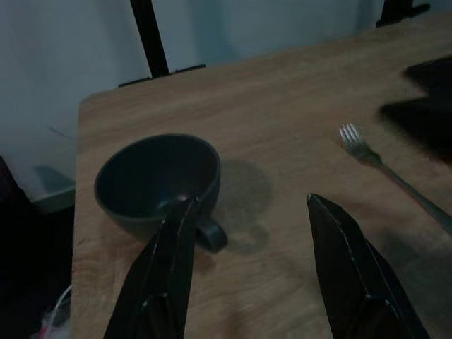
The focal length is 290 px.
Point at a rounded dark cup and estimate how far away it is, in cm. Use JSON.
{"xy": [160, 171], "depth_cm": 26.1}
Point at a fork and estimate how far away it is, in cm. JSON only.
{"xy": [355, 144], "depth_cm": 31.8}
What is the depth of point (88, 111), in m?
0.43
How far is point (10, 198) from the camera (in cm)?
87.1
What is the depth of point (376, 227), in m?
0.24
